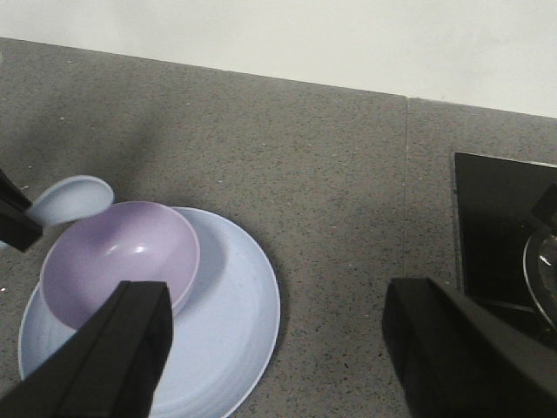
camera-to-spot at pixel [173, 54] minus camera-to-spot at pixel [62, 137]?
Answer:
0.096 metres.
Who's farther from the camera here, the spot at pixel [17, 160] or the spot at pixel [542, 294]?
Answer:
The spot at pixel [17, 160].
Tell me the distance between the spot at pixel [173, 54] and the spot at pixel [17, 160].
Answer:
0.262 metres.
